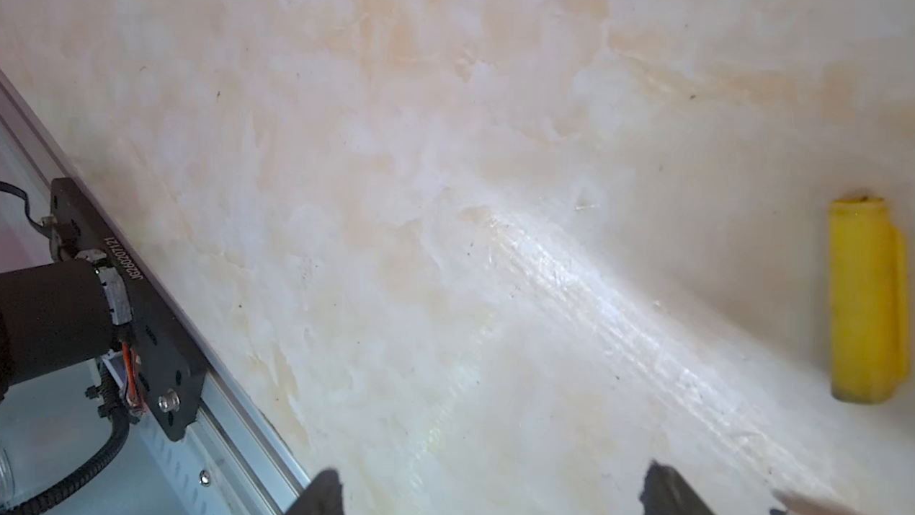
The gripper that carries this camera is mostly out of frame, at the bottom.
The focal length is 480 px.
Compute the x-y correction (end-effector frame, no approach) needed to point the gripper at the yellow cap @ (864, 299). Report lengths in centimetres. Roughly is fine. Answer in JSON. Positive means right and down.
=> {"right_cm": 8, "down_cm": -3}
